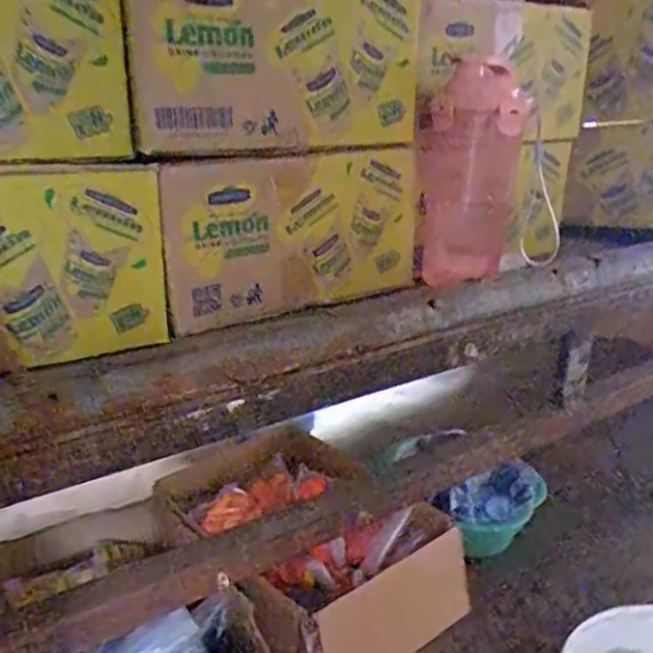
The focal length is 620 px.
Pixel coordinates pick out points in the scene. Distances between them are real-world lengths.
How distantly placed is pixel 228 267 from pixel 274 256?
0.137 feet

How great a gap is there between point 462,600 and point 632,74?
667 millimetres

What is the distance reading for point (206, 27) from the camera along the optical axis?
0.43 metres

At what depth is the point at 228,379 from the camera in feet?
1.31

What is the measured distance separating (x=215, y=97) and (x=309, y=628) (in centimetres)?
50.9

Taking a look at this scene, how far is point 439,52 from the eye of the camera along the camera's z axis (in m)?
0.56

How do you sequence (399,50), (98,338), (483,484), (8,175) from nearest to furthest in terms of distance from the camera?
(8,175) < (98,338) < (399,50) < (483,484)

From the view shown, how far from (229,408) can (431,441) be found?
49.4 cm

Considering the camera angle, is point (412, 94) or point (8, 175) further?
point (412, 94)

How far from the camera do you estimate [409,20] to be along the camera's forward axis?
0.51 m

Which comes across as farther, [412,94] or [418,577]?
[418,577]

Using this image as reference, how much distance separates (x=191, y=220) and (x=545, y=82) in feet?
1.36

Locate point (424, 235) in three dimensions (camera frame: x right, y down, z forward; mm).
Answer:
(96, -89, 607)

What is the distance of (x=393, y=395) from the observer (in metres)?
1.55

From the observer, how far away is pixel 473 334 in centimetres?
51.2

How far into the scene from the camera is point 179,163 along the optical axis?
438 mm

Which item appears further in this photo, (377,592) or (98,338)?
(377,592)

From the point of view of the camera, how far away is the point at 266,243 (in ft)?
1.66

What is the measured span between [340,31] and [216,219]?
0.18 metres

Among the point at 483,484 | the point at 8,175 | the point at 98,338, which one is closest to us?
the point at 8,175

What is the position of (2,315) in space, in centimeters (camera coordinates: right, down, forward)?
(-20.5, -0.7, 39.2)

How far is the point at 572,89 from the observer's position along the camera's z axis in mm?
657

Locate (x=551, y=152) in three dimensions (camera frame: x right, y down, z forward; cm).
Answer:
(24.5, -18.9, 67.5)
